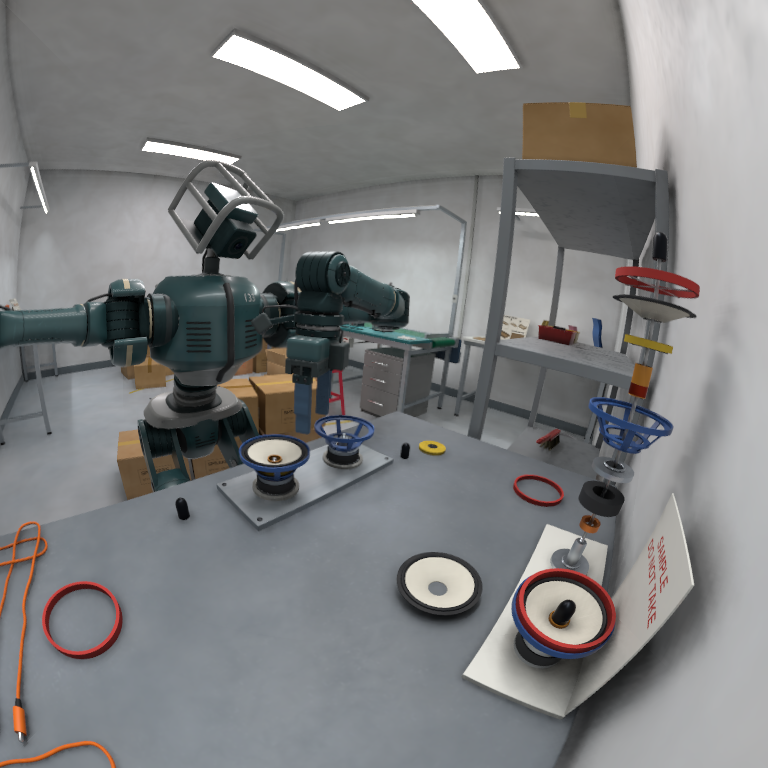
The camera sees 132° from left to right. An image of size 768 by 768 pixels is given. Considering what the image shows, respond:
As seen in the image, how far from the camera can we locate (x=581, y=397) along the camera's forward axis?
3.007 meters

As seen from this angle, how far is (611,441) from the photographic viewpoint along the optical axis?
1.002ft

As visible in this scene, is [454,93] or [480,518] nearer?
[480,518]

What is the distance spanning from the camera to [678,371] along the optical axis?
369mm

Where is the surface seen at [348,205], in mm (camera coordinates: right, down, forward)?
(-536, -2696, 4504)

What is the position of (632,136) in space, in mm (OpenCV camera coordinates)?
(595, -593, 476)

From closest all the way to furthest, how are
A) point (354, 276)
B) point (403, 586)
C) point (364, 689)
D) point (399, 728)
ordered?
point (399, 728) < point (364, 689) < point (403, 586) < point (354, 276)

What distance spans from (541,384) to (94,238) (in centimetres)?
506.6

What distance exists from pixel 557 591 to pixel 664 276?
0.316 m

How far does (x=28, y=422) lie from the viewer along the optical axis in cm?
169.2

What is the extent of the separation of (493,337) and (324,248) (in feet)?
15.761

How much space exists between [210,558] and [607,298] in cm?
353.8

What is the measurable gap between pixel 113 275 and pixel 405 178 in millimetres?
4099

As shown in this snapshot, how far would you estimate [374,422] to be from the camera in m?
0.812

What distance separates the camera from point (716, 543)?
13.0cm

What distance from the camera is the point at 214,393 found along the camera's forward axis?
0.857 meters

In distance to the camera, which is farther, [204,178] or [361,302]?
[204,178]

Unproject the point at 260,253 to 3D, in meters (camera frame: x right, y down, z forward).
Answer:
(-2.064, -2.181, 4.999)

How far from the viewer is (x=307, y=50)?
1274 millimetres

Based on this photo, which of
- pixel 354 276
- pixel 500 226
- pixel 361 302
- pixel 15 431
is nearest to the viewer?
pixel 354 276

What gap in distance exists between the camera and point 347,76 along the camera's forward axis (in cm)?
159.3

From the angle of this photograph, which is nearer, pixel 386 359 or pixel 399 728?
pixel 399 728

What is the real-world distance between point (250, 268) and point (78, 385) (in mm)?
3244
